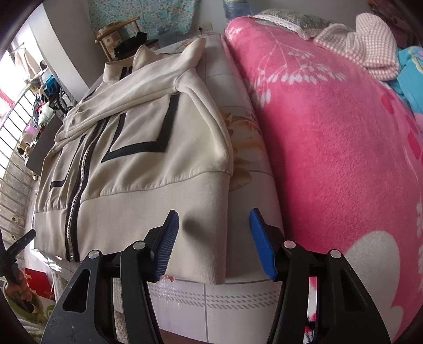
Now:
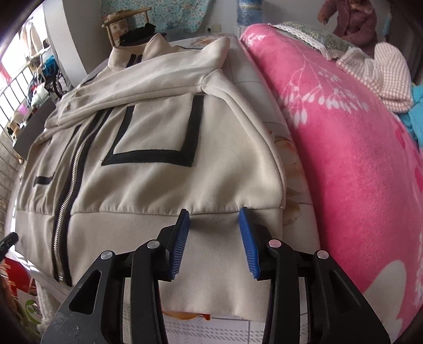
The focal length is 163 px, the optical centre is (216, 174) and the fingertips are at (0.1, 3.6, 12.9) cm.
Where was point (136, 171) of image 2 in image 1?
[125, 161]
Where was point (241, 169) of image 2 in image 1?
[198, 148]
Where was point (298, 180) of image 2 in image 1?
[253, 151]
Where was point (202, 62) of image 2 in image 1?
[178, 65]
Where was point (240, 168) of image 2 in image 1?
[198, 147]
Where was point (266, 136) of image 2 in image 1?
[216, 118]
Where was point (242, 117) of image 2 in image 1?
[201, 106]
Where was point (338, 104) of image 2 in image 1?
[302, 78]
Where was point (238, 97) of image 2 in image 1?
[200, 90]
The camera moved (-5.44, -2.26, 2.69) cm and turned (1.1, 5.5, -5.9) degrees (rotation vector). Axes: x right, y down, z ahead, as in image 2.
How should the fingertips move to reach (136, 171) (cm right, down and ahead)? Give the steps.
Match in image 1: (125, 161)
Lens distortion: too large to triangulate
Depth by eye ≈ 15.1 cm
Right of the camera ≈ -8.1 cm
Down from the camera ≈ -0.3 cm
Offset = (right, down, depth) - fingertips = (-8.1, -0.3, 15.1) - (0.1, 3.6, 12.9) = (-8.2, -3.9, 2.2) cm
Between the fingers? no
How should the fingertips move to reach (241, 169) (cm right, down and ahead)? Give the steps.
Match in image 1: (198, 148)
Lens distortion: small
Corrected for the turn = (198, 148) rotated by (-1.1, -5.5, 5.9) degrees = (185, 148)
Disparity in x = 185 - 241 = -56 px
Pixels from centre = 185 - 216 = -31 px
Depth = (focal length × move right - pixels from centre × move ahead) / disparity = (163 × (-5.44) - (-31) × 2.69) / (-56) = (-886.72 - (-83.39)) / (-56) = -803.33 / (-56) = 14.3 cm
Right of the camera = (x - centre x) × depth / focal length = (241 - 216) × 14.3 / 163 = 2.2 cm
Down from the camera = (y - centre y) × depth / focal length = (169 - 174) × 14.3 / 163 = -0.4 cm
Offset = (right, down, depth) - fingertips = (2.2, -0.4, 14.3) - (0.1, 3.6, 12.9) = (2.1, -4.0, 1.4) cm
Between the fingers? no
